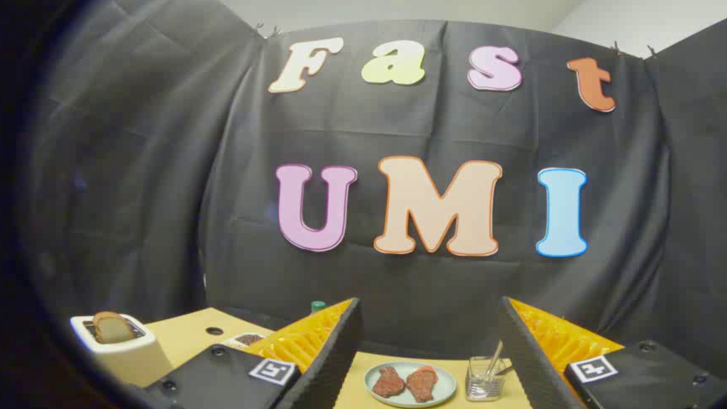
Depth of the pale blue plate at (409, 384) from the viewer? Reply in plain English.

From the look of it, the pale blue plate at (409, 384) is 483 mm from the camera.

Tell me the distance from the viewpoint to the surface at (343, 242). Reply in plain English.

The photo places the surface at (343, 242) at a depth of 809 mm.

